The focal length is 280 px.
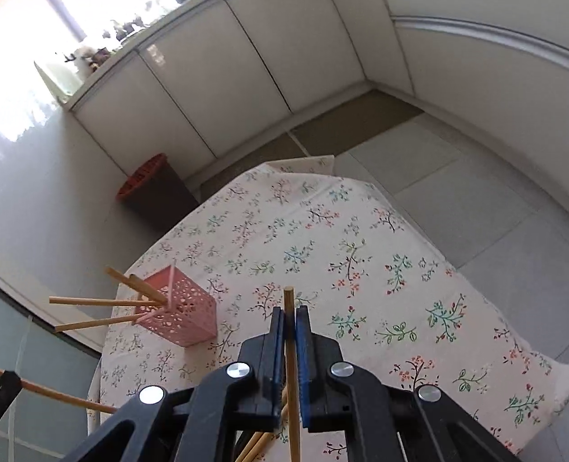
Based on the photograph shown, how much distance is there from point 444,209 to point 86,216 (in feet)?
3.643

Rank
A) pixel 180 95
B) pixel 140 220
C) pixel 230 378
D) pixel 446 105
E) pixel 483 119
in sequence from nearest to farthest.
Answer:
1. pixel 230 378
2. pixel 483 119
3. pixel 446 105
4. pixel 180 95
5. pixel 140 220

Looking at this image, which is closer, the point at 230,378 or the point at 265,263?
the point at 230,378

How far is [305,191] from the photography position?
48.3 cm

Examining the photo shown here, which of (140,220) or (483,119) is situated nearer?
(483,119)

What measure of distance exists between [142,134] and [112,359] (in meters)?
0.972

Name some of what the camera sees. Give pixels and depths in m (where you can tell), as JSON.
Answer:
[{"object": "slimmer pale bamboo chopstick", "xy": [291, 383]}, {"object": "floral-clothed worktop", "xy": [385, 266], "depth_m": 0.318}]

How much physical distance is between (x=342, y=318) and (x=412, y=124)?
882 millimetres

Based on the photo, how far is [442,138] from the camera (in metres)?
0.788

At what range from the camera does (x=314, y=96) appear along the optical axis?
1171 mm

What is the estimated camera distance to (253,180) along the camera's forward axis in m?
0.562

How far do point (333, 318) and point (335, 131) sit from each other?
958 mm

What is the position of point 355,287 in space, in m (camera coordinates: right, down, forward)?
(0.085, 0.066, 0.320)

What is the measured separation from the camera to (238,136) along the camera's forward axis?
3.976 feet

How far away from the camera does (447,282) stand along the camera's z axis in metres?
0.265

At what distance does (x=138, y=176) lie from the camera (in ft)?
3.624

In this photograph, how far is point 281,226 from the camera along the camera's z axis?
0.455m

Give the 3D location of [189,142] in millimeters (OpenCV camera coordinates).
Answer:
(-427, -403, 1161)
